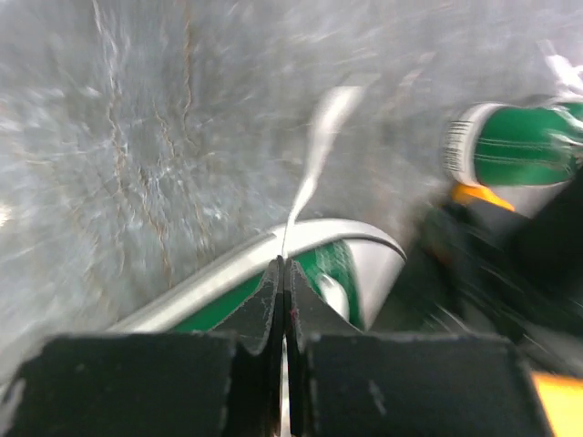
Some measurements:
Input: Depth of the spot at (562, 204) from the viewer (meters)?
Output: 0.121 m
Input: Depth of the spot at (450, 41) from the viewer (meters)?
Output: 0.260 m
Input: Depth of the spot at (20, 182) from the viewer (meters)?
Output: 0.138 m
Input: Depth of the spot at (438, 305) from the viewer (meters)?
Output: 0.138 m
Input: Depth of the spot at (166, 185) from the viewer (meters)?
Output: 0.171 m
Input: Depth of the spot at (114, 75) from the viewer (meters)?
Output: 0.147 m
